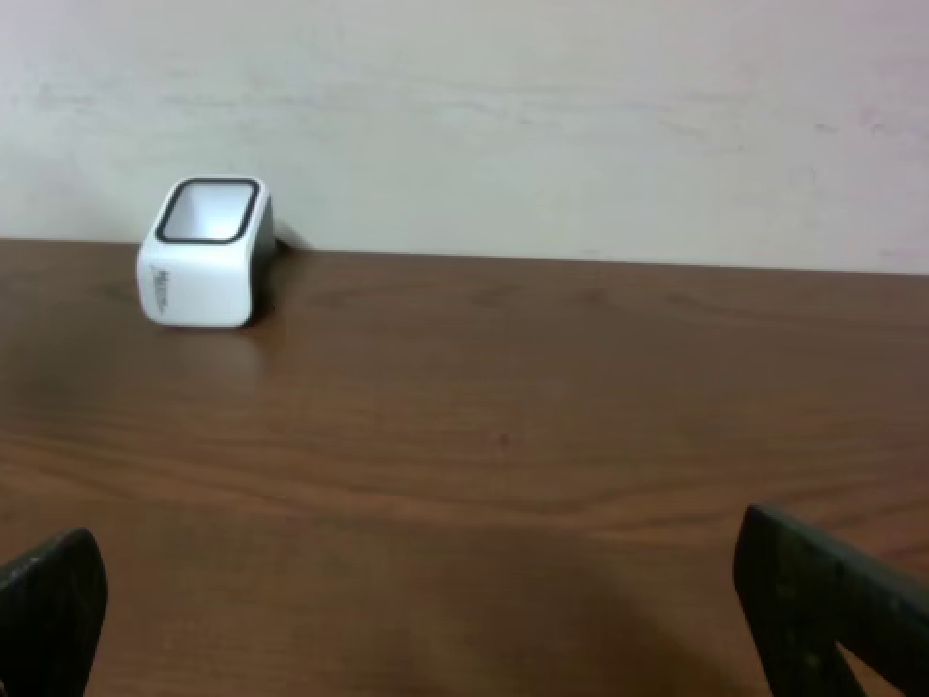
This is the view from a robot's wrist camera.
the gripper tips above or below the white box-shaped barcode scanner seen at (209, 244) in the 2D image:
Below
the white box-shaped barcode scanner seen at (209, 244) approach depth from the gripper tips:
15.0 inches
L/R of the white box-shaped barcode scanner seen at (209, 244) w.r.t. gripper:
Left
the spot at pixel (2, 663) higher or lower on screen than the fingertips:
Lower
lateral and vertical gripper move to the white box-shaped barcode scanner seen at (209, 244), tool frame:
Left 5.8 inches, down 2.1 inches
